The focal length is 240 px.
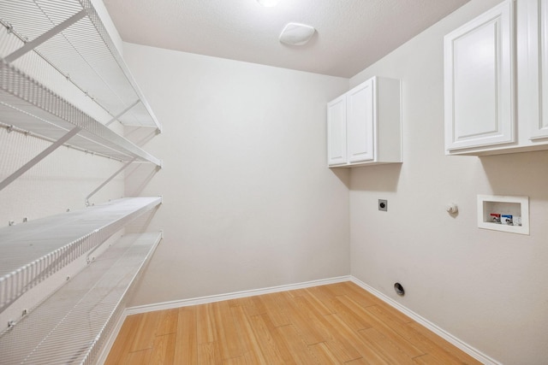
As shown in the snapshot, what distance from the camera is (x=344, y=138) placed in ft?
8.19

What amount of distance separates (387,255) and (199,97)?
247cm

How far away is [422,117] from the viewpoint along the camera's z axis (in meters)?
2.00

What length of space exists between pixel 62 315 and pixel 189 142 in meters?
1.70

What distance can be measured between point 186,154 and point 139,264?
1175 millimetres

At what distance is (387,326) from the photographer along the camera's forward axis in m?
1.95

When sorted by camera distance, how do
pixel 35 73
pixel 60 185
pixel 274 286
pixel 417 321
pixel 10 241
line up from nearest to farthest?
pixel 10 241 < pixel 35 73 < pixel 60 185 < pixel 417 321 < pixel 274 286

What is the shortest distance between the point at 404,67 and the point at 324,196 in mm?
1501

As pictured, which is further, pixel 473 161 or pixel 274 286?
pixel 274 286

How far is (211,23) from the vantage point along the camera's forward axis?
1.89m

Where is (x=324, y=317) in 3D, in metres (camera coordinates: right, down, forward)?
(0.45, 1.20, 2.09)

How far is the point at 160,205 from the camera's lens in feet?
7.38

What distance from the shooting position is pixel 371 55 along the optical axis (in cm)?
241

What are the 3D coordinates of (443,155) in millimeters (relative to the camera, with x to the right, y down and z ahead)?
(1308, -211, 1820)

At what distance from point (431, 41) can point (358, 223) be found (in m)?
1.87

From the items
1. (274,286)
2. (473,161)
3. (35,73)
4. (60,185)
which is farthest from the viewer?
(274,286)

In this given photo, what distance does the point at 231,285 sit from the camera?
2.46 meters

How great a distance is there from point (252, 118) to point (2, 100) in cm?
204

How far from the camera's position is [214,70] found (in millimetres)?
2416

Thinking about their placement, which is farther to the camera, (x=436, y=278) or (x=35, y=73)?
(x=436, y=278)

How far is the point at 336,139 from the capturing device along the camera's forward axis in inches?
104

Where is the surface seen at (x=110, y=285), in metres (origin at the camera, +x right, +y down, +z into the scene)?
(-0.83, 0.52, 1.20)

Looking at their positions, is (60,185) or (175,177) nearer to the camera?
(60,185)
